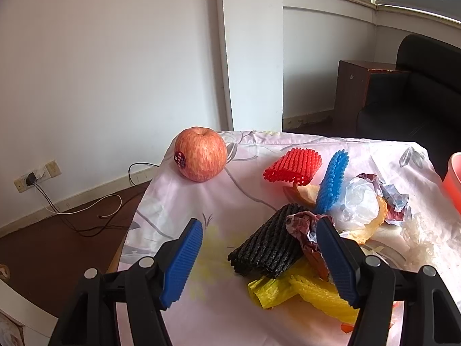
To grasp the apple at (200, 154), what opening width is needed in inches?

3.1

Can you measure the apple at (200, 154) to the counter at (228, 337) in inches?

8.9

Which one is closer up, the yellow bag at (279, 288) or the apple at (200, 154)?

yellow bag

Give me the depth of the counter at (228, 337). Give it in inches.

5.6

